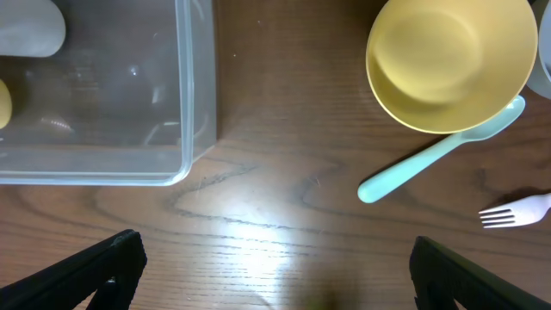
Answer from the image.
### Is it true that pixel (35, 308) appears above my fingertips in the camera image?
No.

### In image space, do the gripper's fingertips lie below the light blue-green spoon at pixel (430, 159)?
Yes.

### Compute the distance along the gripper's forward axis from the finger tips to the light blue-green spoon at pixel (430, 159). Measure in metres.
0.16 m from the fingertips.

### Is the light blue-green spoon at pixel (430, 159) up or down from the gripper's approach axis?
You'd move down.

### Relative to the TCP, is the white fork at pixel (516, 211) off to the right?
yes

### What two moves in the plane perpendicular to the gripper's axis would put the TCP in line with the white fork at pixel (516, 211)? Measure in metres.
It's 0.22 m to the right and 0.08 m down in the gripper's frame.

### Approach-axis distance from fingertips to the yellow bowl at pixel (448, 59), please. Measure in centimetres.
It's 19 cm.

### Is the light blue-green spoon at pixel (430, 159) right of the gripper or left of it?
Right, that's it.

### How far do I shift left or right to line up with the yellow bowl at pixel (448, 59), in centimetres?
Looks like 15 cm to the right.

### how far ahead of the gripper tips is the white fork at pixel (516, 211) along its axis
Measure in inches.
Approx. 6 in.

